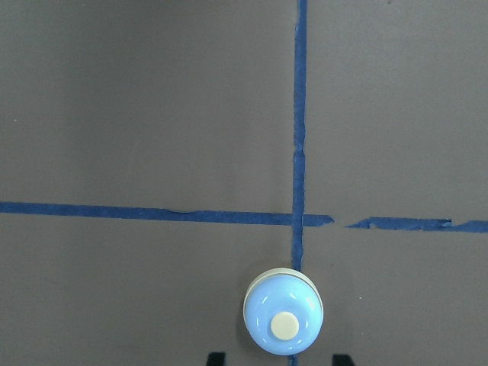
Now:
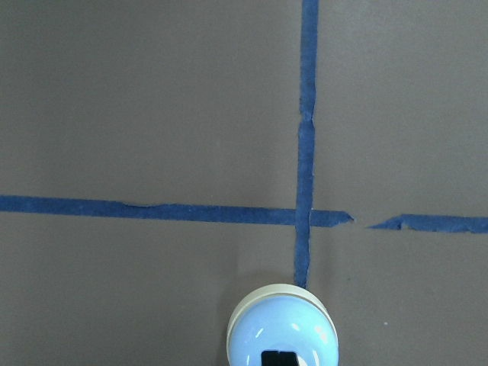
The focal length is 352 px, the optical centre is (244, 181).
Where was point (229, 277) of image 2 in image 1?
[245, 263]
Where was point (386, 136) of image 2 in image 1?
[358, 160]
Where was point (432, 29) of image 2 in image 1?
[390, 82]
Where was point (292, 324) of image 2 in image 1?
[289, 294]
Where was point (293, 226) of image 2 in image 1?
[290, 226]
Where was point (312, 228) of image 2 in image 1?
[304, 227]
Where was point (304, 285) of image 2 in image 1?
[299, 269]
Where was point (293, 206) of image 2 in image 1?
[290, 211]
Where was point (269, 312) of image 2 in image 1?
[272, 285]
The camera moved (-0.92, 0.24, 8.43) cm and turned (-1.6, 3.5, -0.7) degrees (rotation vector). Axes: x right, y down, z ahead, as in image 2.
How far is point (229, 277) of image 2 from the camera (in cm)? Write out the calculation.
Same point in image 1: (245, 263)
Lens distortion: small
Corrected for the turn = (245, 263) rotated by (1.6, -3.5, 0.7) degrees = (223, 253)
Disparity in y = 253 - 277 = -24 px
Pixels from centre = 253 - 181 = 72 px
Depth = (focal length × move down - pixels from centre × move ahead) / disparity = (352 × 0.24 - 72 × 8.43) / (-24) = (84.48 - 606.96) / (-24) = -522.48 / (-24) = 21.8 cm
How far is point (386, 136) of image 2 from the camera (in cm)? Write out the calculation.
Same point in image 1: (358, 160)
Lens distortion: small
Corrected for the turn = (358, 160) rotated by (1.6, -3.5, 0.7) degrees = (335, 152)
Disparity in x = 335 - 386 = -51 px
Pixels from centre = 335 - 244 = 91 px
Depth = (focal length × move right - pixels from centre × move ahead) / disparity = (352 × (-0.92) - 91 × 8.43) / (-51) = (-323.84 - 767.13) / (-51) = -1090.97 / (-51) = 21.4 cm
